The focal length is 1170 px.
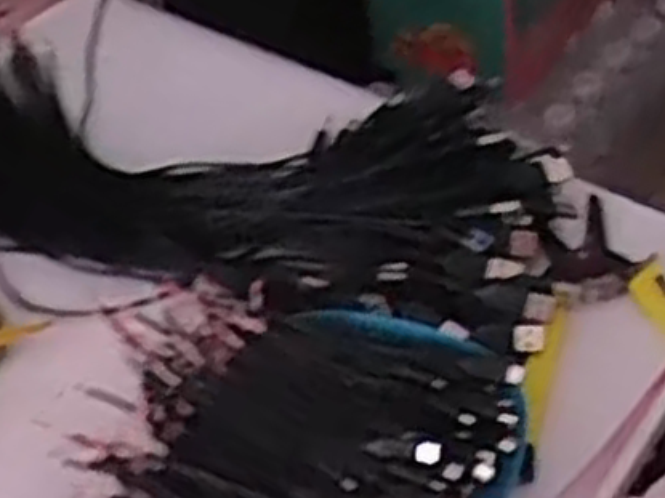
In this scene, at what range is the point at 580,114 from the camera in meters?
1.085

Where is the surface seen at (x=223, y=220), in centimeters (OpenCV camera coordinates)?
(-5.4, -1.5, 59.2)

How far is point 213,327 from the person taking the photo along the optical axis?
0.524 metres

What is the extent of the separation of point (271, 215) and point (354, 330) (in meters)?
0.088

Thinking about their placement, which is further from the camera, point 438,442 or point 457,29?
point 457,29

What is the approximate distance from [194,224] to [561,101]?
598mm

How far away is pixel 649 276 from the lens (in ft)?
1.824

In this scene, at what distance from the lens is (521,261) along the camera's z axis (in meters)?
0.559

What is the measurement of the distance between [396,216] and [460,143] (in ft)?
0.162

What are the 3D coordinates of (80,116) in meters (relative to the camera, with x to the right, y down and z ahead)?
(-0.152, -0.082, 0.728)

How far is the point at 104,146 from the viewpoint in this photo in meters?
0.708

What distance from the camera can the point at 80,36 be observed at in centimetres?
75.8

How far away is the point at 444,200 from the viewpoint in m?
0.570

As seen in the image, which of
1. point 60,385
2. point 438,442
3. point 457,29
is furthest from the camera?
point 457,29

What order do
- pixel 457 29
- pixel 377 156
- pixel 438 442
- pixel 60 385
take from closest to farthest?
pixel 438 442, pixel 60 385, pixel 377 156, pixel 457 29

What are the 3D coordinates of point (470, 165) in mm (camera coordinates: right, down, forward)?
(68, -41, 575)

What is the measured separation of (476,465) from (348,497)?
0.189ft

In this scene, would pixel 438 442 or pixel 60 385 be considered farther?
pixel 60 385

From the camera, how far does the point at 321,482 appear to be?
1.550 ft

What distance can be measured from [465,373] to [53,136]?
0.307 m

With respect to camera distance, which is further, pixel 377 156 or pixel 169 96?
pixel 169 96

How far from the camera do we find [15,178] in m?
0.663

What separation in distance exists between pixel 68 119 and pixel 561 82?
545mm
